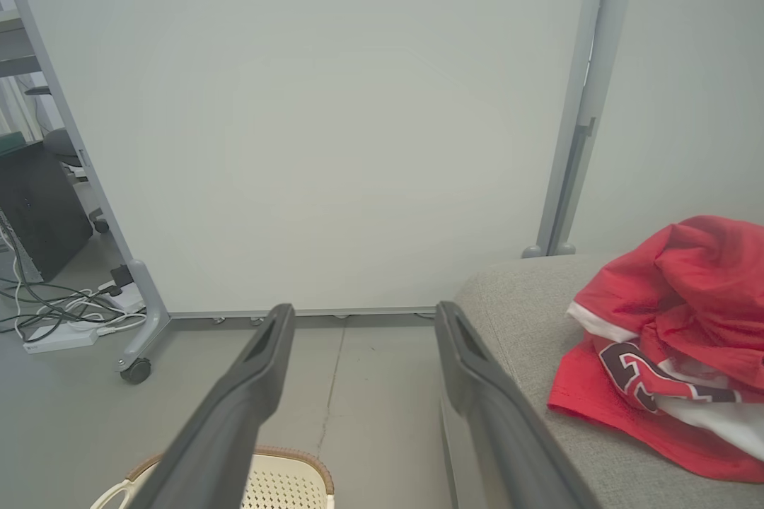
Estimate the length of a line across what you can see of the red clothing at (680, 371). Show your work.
Real span ≈ 17.4 cm
Edge pixels: (680, 222), (680, 465)
Span in pixels = 465 − 222 = 243 px
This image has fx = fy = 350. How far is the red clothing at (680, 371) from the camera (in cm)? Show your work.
Depth = focal length × real span ÷ span in pixels = 350 × 17.4 ÷ 243 = 25.1 cm
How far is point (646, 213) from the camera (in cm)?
72.4
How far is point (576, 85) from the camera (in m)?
0.61
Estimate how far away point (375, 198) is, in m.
0.73
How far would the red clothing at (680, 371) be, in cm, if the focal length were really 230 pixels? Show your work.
Depth = focal length × real span ÷ span in pixels = 230 × 17.4 ÷ 243 = 16.5 cm
